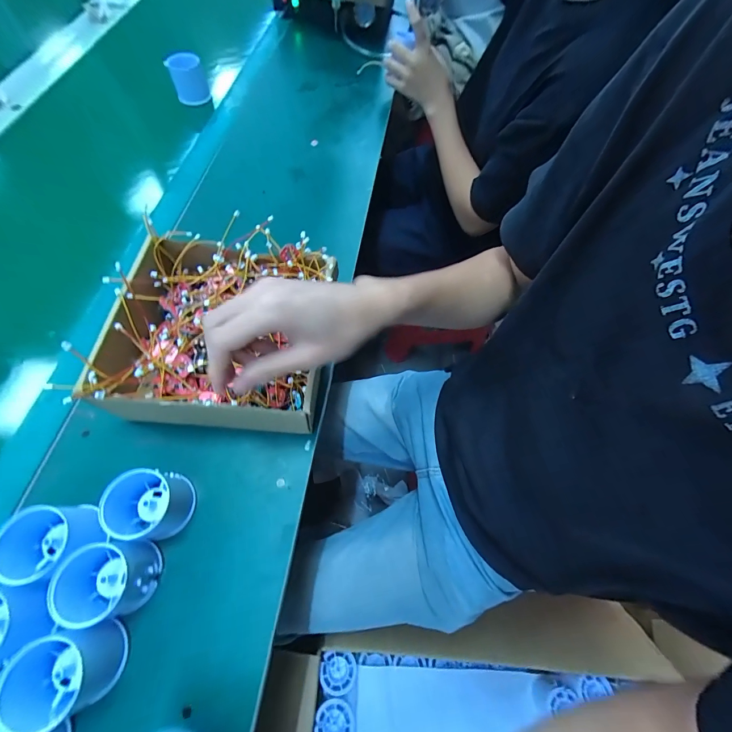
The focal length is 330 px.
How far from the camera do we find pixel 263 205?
48.8cm

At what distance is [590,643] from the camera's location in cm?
48.9

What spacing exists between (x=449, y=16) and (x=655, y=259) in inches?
47.18

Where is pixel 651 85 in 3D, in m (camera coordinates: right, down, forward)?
(0.166, -0.163, 0.194)

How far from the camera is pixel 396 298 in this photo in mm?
263

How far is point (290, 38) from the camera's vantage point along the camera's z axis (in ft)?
2.225

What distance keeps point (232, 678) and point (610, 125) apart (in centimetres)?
49.5

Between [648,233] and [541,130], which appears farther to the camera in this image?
[541,130]

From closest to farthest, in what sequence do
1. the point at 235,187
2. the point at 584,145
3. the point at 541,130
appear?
the point at 584,145, the point at 541,130, the point at 235,187

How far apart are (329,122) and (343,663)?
88.3cm

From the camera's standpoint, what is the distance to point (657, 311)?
0.194 m

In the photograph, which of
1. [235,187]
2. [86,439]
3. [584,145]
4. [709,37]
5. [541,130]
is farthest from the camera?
[235,187]

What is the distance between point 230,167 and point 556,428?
52.3 cm

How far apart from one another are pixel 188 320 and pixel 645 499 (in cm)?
39.4

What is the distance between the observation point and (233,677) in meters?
0.269

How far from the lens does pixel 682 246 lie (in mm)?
179

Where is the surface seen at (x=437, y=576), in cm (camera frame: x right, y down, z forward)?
(9.2, 26.9, 42.5)

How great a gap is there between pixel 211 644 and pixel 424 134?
137.0cm

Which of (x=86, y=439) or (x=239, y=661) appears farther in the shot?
(x=86, y=439)

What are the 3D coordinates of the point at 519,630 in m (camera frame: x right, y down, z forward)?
(0.234, 0.403, 0.507)

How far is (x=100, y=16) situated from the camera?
70.6 centimetres

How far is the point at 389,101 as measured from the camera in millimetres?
610

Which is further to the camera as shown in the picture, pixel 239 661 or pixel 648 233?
pixel 239 661
